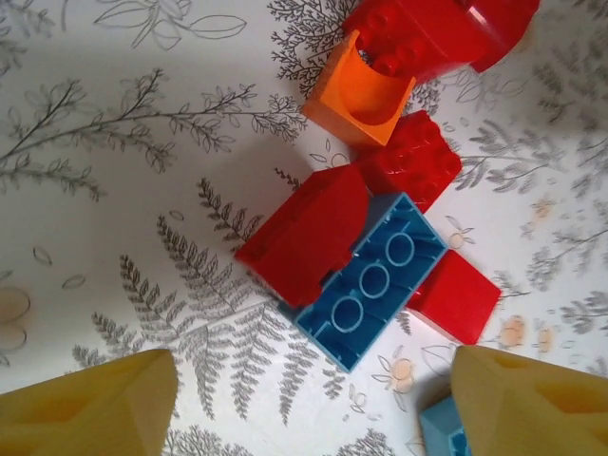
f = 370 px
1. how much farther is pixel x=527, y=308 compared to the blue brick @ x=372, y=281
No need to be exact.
6cm behind.
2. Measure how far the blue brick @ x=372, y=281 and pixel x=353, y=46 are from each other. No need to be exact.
Best guess: 9cm.
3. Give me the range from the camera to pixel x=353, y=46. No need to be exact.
Maybe 14cm.
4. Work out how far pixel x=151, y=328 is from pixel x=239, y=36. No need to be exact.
It's about 11cm.
